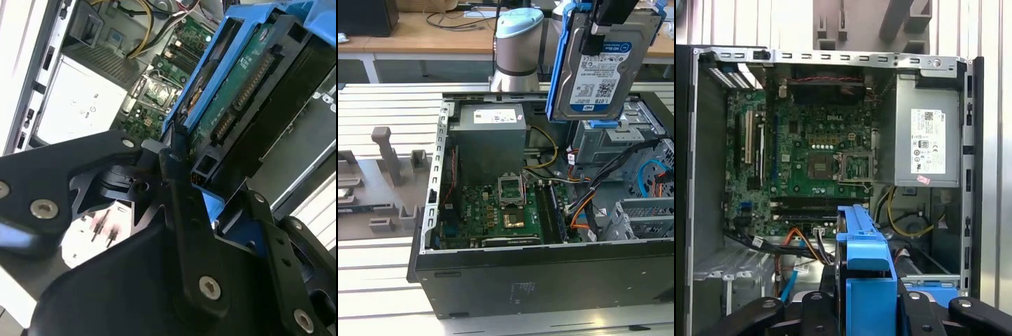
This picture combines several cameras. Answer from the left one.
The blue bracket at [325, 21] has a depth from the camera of 90 millimetres.
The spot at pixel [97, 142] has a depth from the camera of 105 millimetres.
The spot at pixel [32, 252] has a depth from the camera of 68 millimetres.
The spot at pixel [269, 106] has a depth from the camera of 111 millimetres.
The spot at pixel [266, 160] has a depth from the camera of 479 millimetres.
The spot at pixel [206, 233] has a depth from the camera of 82 millimetres.
